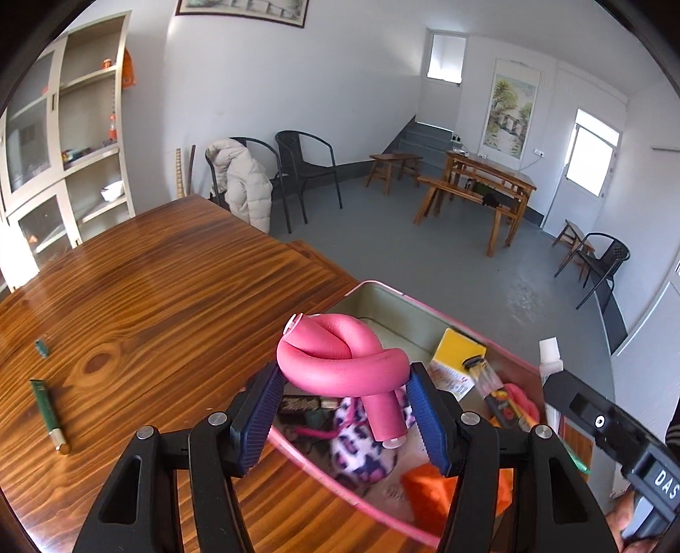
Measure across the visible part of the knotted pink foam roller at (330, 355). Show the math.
True span ≈ 5.6 cm
Opposite edges: (287, 325), (398, 402)
Apparent span = √((398 - 287)² + (402 - 325)²) = 135 px
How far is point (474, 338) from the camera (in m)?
0.24
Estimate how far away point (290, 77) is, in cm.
174.4
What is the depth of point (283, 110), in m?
1.95
